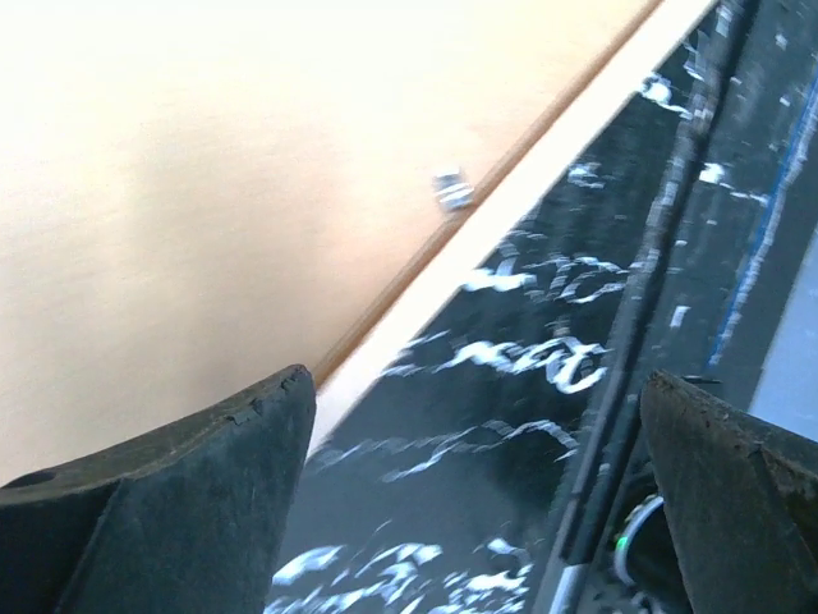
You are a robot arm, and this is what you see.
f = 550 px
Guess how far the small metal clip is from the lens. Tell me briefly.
The small metal clip sits 198 millimetres from the camera.
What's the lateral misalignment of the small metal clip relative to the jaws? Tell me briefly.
Measured left/right from the fingertips, the small metal clip sits 8 millimetres left.
